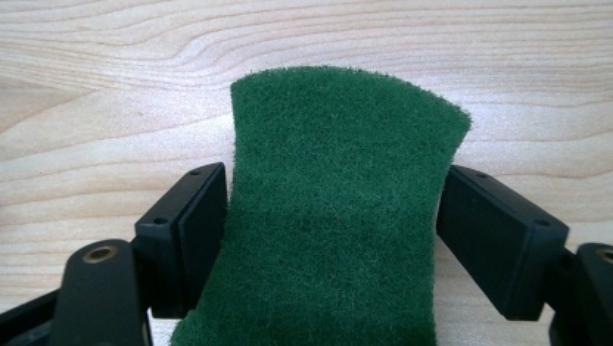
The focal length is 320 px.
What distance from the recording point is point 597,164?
11.5cm

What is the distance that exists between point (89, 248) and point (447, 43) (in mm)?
138

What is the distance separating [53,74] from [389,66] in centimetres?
14.4

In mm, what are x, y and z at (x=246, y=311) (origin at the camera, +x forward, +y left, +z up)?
(82, 15, -36)

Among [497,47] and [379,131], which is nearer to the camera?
[379,131]

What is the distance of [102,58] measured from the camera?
139 millimetres

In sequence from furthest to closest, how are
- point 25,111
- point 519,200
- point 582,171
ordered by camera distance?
point 25,111 → point 582,171 → point 519,200

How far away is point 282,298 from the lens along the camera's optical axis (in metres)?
0.082

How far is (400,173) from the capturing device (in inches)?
3.26

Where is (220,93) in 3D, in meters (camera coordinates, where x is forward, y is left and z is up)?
(0.132, 0.035, 0.033)

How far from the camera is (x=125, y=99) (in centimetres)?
13.4

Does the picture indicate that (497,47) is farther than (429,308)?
Yes

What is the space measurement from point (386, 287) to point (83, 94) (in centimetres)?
14.3

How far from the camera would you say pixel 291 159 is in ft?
0.277

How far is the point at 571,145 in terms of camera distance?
0.117m

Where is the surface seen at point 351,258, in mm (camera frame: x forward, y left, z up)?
(81, -11, -22)

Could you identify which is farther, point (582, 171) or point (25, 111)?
point (25, 111)

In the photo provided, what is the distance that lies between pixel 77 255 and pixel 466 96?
132 mm

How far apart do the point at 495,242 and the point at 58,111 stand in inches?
6.57

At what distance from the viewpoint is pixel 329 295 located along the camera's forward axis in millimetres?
81

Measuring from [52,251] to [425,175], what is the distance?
0.138 metres

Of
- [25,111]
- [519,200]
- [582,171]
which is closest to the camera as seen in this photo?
[519,200]

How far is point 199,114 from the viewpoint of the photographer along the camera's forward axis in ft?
0.428
